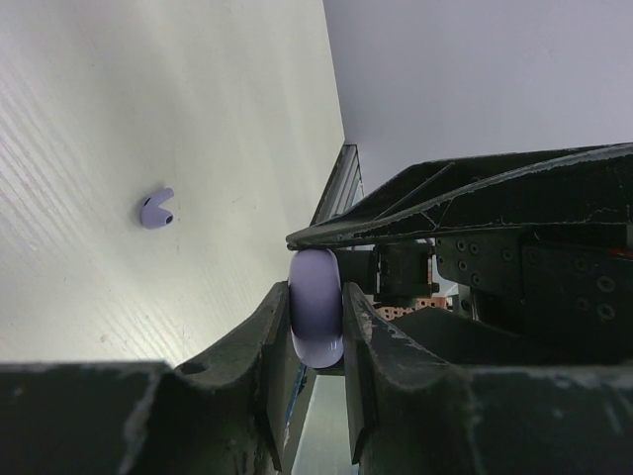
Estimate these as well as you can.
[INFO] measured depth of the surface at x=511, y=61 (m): 0.605
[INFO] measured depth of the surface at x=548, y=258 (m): 0.143
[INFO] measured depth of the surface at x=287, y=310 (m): 0.119
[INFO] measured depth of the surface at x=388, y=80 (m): 0.667
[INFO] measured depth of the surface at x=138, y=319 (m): 0.212
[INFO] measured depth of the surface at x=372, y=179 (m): 0.807
